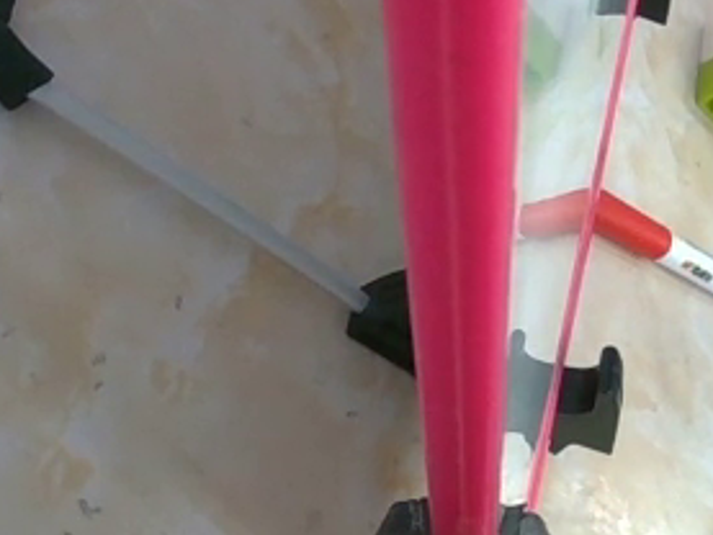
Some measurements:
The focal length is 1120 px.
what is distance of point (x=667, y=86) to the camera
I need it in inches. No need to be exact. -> About 15 in
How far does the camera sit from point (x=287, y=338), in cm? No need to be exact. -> About 24 cm
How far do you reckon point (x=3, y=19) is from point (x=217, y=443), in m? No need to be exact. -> About 0.09 m
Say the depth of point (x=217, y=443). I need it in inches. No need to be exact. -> About 9 in
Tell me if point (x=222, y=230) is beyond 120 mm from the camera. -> Yes
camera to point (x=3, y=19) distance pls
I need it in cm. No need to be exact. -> About 22 cm
